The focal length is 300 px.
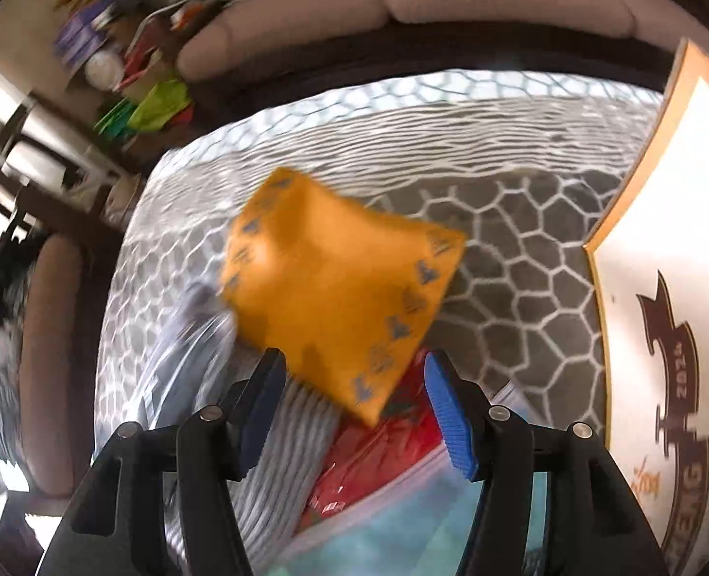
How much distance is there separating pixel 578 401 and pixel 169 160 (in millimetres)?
492

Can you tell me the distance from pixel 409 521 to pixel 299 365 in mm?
105

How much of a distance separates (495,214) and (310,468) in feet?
0.61

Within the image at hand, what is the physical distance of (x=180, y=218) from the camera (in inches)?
10.75

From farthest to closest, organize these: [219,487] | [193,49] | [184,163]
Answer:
[193,49] → [184,163] → [219,487]

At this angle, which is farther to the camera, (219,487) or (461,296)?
(461,296)

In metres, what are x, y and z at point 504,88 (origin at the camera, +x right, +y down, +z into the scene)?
(0.135, -0.178, 0.201)

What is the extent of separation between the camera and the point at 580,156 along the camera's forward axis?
16.4 cm

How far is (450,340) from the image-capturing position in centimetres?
16.4

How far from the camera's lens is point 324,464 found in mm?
144

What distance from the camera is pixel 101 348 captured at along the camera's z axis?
10.59 inches

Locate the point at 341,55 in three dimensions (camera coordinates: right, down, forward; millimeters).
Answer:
(-33, -579, 584)

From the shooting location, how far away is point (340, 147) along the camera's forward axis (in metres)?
0.23

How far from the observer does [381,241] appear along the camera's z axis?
5.86 inches

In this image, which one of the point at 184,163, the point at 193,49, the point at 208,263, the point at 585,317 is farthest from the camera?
the point at 193,49

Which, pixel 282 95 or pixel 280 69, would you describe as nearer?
pixel 280 69

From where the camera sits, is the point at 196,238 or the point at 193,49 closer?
the point at 196,238

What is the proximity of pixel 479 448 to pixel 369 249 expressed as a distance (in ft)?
0.35

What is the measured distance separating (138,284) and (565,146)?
0.43 m

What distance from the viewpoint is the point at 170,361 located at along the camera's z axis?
0.13m

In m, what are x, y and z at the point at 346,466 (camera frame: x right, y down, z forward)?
(-0.004, 0.097, 0.142)

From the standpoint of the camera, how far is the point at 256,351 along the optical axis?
0.515ft

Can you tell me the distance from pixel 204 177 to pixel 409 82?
0.23 m
